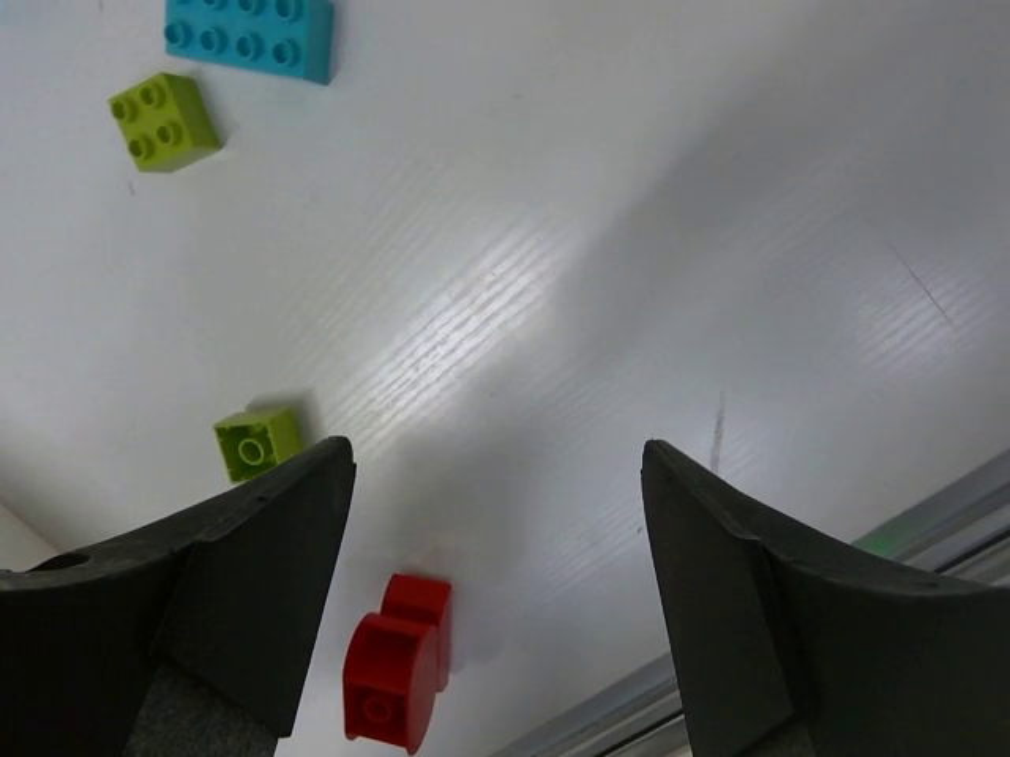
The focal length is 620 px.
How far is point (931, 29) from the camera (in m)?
0.208
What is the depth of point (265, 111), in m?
0.267
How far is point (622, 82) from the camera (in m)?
0.234
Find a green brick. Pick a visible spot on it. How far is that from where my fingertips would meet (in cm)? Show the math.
Where the fingertips would meet: pixel (494, 453), depth ~ 14.9 cm
Green brick: pixel (163, 119), depth ~ 25.8 cm
Forward = object depth - fingertip depth = 25.8 - 14.9 = 10.9 cm
Right of the fingertips ~ -14.4 cm
Down from the fingertips ~ -12.7 cm
Total distance = sqrt(forward**2 + right**2 + down**2) = sqrt(10.9**2 + (-14.4)**2 + (-12.7)**2) = 22.1 cm
